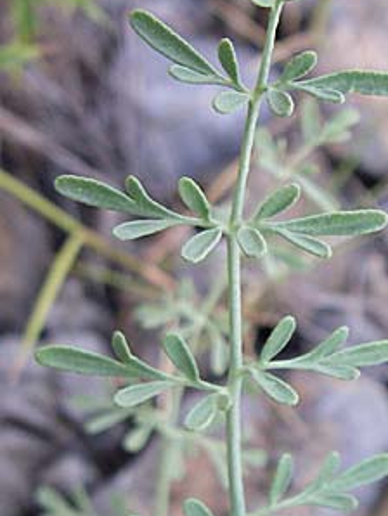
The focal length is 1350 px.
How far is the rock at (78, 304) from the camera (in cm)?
54.7
